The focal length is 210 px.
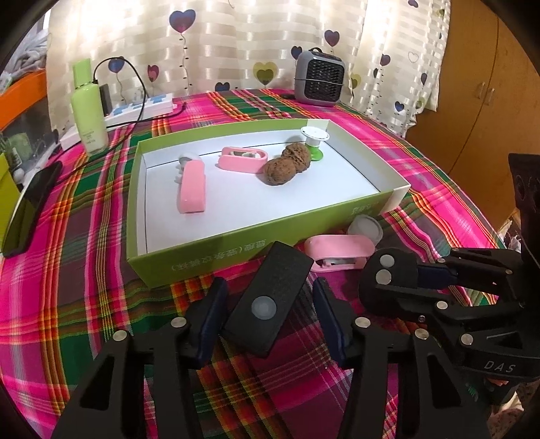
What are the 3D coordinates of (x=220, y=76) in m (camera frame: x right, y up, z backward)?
(-0.126, 0.391, -0.417)

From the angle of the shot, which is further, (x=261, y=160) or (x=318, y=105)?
(x=318, y=105)

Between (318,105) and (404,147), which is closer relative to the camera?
(404,147)

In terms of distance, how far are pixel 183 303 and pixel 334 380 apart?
0.338 feet

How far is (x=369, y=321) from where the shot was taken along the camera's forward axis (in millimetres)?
75

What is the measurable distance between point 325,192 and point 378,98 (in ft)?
2.845

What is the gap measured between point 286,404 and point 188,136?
23.9 cm

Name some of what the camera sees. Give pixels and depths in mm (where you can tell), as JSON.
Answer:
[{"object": "plaid cloth", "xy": [84, 270]}, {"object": "green-and-white spool", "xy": [313, 142], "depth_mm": 216}, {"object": "black phone", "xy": [30, 206]}, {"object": "pink clip", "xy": [337, 252], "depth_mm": 128}, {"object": "green bottle", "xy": [88, 111]}, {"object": "small grey heater", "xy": [319, 79], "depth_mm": 355}]

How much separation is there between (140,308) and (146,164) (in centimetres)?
15.5

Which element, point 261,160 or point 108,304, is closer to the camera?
point 108,304

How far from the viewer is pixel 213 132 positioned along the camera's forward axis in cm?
20.0

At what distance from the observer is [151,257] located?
0.313ft

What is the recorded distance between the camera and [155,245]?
136 mm

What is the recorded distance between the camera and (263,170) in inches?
7.31

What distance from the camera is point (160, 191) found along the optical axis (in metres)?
0.173

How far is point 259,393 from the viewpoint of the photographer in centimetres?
8.6

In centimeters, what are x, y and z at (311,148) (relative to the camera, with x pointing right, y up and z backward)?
(4.8, 9.5, -22.6)

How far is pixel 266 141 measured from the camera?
23.6 cm
